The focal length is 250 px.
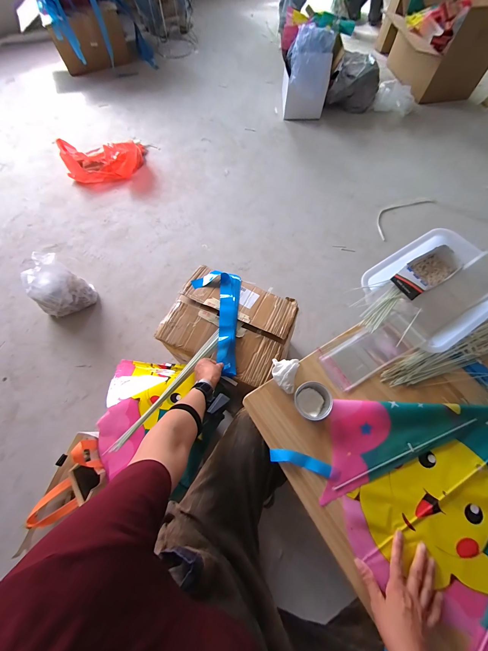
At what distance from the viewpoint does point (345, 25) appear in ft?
5.421

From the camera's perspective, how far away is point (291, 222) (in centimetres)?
153.4

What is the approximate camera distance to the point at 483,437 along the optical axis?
1.881ft

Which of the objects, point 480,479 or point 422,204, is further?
point 422,204

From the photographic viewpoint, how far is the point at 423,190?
1793mm

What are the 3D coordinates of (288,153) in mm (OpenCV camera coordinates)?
(330, -1272, 1863)

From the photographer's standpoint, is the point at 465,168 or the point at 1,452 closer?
the point at 1,452

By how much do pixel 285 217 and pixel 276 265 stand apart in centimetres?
38.0

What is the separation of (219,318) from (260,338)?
0.155 m

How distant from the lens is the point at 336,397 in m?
0.600

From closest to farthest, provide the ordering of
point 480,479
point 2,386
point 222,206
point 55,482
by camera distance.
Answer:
point 480,479, point 55,482, point 2,386, point 222,206

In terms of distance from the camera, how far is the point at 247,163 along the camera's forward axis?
71.54 inches

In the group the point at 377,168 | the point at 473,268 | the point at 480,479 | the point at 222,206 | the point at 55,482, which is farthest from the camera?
the point at 377,168

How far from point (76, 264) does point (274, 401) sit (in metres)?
1.514

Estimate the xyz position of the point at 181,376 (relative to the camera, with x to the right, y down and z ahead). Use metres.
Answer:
(-0.195, 0.160, 0.781)

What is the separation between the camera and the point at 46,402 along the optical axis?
1.101 metres

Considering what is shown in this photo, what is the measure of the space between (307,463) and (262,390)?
18.1 centimetres

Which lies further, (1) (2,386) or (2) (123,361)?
(1) (2,386)

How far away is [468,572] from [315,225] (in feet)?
4.938

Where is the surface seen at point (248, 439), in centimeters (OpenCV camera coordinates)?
(1.1, 25.7, 56.9)

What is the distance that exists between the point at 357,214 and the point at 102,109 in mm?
2226

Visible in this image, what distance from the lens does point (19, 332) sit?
125.3cm

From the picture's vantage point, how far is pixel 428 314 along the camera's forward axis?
71.7 cm
